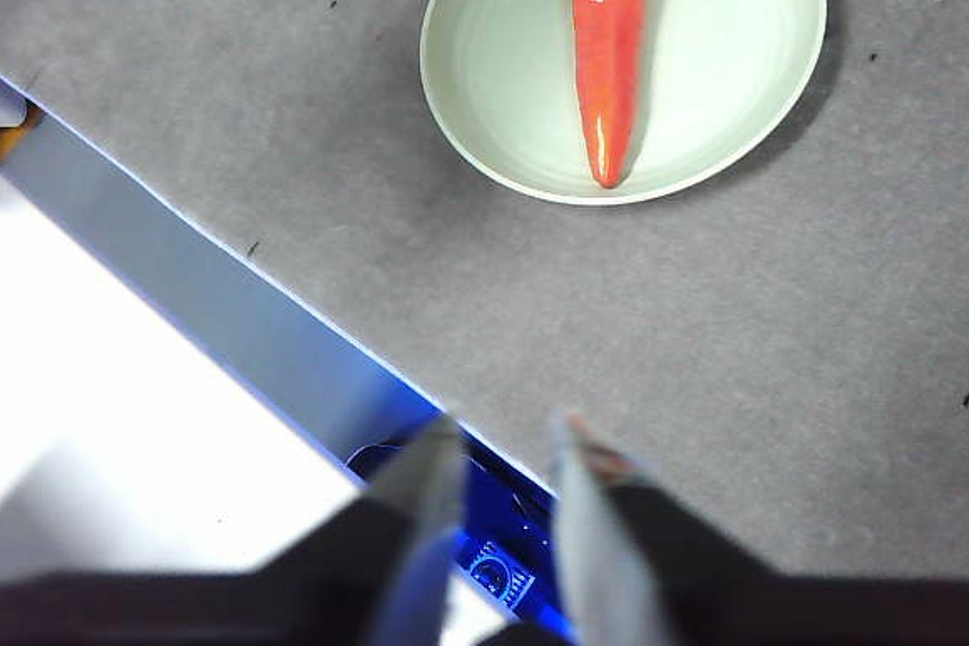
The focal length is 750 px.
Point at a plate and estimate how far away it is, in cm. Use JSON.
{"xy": [733, 34], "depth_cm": 37.9}
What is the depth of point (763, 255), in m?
0.34
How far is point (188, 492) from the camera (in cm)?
37.4
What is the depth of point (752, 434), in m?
0.32
